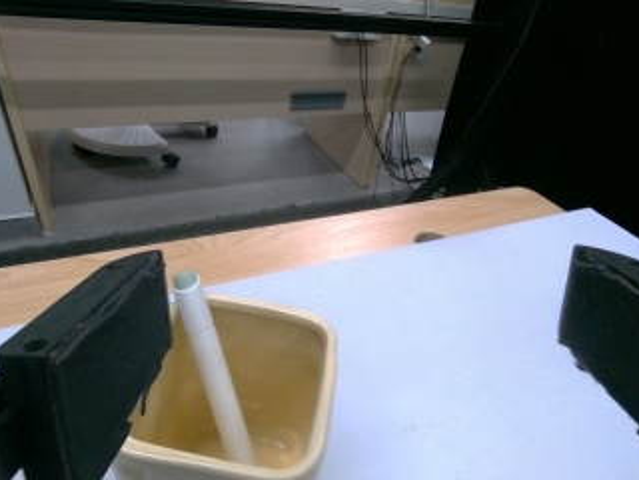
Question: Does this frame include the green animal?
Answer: No

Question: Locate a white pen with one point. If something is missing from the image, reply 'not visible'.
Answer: (214, 367)

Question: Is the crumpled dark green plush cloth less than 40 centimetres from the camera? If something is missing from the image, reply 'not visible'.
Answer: not visible

